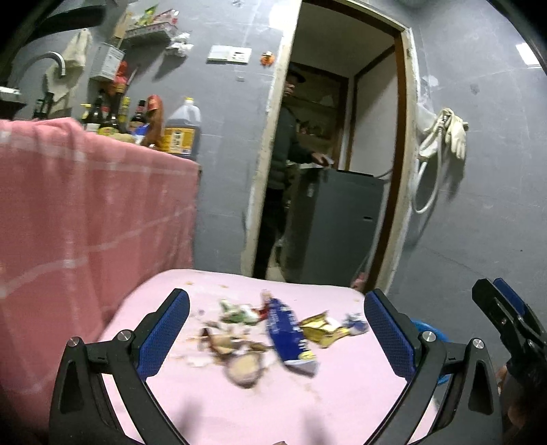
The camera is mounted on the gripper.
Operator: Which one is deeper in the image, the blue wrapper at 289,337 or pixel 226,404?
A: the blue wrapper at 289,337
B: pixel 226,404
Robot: A
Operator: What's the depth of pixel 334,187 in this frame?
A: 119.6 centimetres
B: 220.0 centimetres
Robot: A
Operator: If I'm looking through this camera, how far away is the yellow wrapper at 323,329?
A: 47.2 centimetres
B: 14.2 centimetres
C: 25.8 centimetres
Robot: C
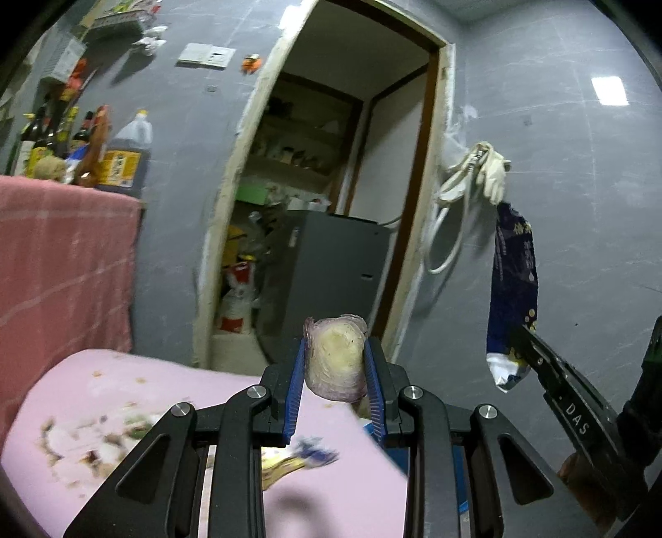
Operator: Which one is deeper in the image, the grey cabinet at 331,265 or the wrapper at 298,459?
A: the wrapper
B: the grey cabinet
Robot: B
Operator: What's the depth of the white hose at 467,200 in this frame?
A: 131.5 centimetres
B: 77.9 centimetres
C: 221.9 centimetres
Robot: B
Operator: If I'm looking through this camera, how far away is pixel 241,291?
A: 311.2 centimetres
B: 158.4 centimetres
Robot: B
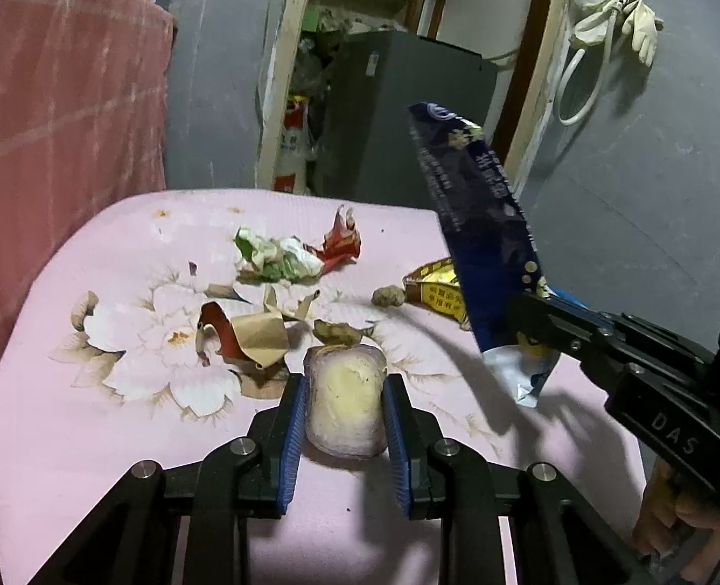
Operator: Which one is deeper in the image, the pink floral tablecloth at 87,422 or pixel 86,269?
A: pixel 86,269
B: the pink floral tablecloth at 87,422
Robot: A
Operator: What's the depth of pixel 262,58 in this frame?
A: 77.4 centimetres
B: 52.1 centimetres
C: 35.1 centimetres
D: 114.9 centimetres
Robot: B
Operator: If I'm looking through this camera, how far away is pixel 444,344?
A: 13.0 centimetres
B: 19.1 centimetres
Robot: B
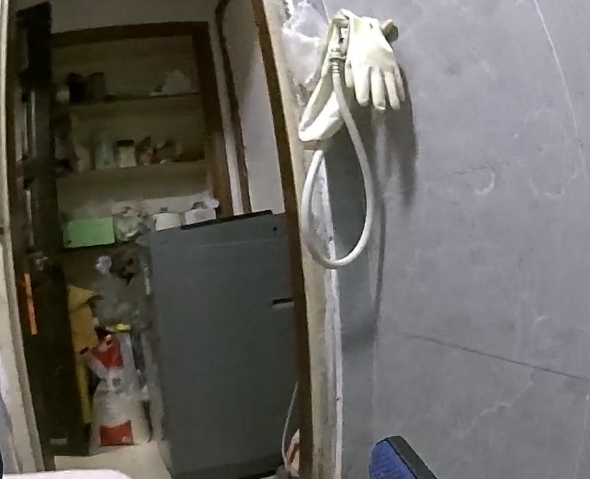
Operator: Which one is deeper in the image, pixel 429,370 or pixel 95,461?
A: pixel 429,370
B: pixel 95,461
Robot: B
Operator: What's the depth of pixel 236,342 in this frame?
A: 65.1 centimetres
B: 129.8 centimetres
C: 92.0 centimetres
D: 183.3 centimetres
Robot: B
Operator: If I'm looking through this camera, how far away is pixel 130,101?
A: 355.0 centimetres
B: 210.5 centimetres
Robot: B
